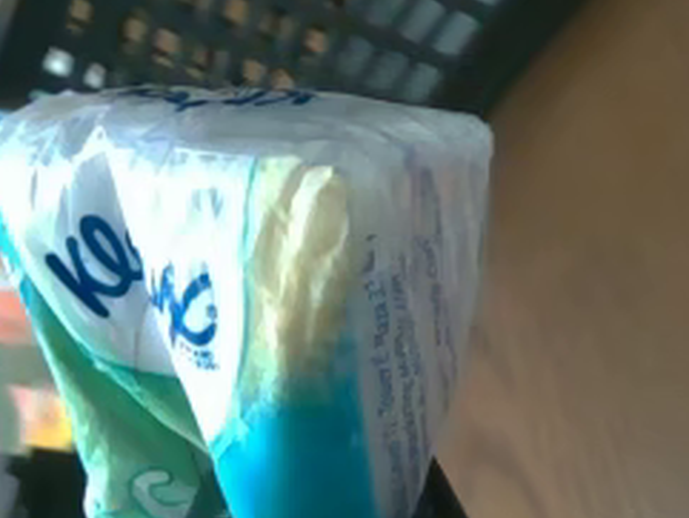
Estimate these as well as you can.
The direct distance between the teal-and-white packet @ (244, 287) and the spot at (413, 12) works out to 17.2 inches.
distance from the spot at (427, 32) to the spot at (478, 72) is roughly 1.7 inches
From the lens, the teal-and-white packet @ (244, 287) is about 2.6 inches away.
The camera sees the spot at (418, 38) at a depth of 19.4 inches.
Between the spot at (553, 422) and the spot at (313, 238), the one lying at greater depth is the spot at (553, 422).
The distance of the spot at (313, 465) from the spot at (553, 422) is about 13.8 inches.
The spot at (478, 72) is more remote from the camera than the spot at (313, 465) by 17.8 inches.
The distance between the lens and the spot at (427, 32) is 19.3 inches.
